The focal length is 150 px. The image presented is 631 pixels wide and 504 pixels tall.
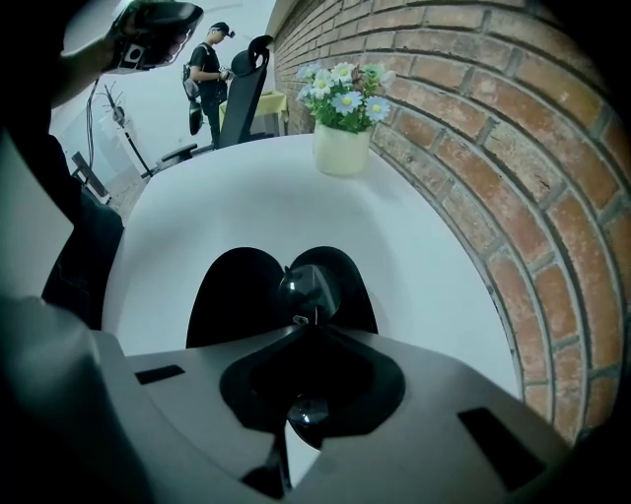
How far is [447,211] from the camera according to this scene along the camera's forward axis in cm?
20.7

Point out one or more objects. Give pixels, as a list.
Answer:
- black chair [246, 78]
- brick wall [494, 148]
- person [208, 74]
- black glasses case [312, 283]

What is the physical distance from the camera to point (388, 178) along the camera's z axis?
265 mm

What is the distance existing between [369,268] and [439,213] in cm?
19.6

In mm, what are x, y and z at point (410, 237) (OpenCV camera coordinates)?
(135, -20, 193)

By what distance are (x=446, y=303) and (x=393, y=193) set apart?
0.197 m

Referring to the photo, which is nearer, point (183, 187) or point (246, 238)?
point (246, 238)

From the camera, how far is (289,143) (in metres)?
0.319

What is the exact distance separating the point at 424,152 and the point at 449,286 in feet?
0.787

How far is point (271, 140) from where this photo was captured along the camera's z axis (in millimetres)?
325

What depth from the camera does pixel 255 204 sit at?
0.673 feet

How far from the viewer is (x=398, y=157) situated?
27.2 centimetres

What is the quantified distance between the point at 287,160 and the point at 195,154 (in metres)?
2.620

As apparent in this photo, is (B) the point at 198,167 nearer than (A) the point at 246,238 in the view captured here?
No

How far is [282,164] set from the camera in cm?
26.3

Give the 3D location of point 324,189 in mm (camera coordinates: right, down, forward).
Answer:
(13, -100, 230)

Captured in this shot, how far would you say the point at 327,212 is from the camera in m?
0.205
